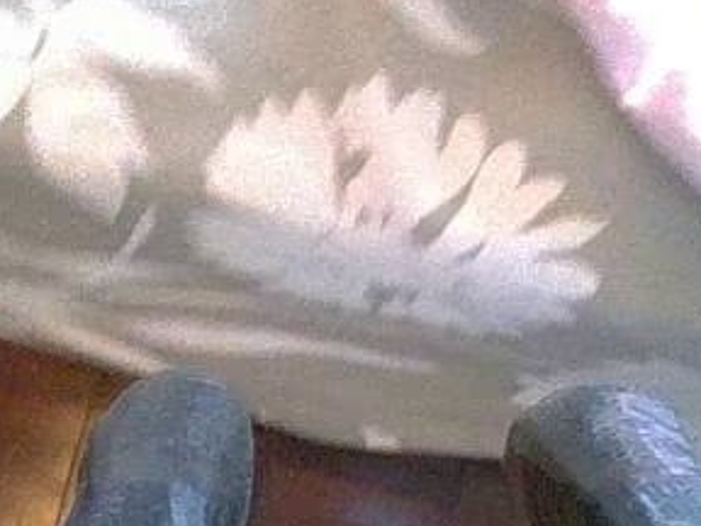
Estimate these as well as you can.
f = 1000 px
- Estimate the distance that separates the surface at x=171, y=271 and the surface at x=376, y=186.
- about 3.0 inches
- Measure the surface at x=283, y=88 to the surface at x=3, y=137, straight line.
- about 3.0 inches
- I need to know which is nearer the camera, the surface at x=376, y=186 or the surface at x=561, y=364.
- the surface at x=376, y=186
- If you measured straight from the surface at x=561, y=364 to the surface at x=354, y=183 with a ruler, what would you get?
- about 3.8 inches
